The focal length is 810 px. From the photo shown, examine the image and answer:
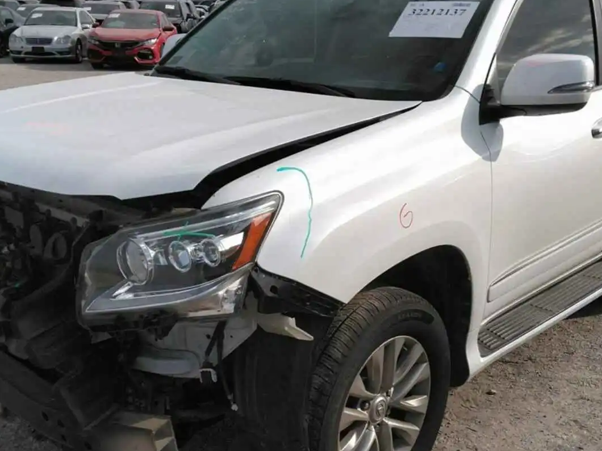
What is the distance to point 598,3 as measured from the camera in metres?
4.00

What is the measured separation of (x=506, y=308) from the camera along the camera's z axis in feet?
11.6

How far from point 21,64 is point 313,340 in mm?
21717

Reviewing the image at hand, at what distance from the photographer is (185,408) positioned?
255 centimetres

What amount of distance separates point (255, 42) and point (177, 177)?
1789 mm

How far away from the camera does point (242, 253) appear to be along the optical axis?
2.31m

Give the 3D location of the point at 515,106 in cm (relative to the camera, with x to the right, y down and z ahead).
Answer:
(81, -44, 306)

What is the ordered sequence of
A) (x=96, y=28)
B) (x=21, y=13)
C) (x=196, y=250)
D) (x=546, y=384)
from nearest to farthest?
(x=196, y=250) < (x=546, y=384) < (x=96, y=28) < (x=21, y=13)

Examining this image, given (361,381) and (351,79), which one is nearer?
(361,381)

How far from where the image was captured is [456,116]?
3032 mm

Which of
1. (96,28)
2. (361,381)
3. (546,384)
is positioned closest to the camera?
(361,381)

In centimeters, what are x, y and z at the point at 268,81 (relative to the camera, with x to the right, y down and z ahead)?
(-14, -62, 356)

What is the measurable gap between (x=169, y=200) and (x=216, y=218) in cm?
24

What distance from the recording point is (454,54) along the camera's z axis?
3.22 m

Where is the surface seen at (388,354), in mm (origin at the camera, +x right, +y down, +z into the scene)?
(303, 448, 2797)

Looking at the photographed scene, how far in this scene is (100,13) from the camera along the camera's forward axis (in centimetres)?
2930

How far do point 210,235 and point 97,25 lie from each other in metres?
22.2

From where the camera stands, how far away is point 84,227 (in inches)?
105

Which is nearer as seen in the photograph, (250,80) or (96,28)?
(250,80)

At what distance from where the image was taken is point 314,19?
3816mm

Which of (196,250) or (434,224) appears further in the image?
(434,224)

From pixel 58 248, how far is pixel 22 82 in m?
16.3

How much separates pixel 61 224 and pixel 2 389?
59 centimetres
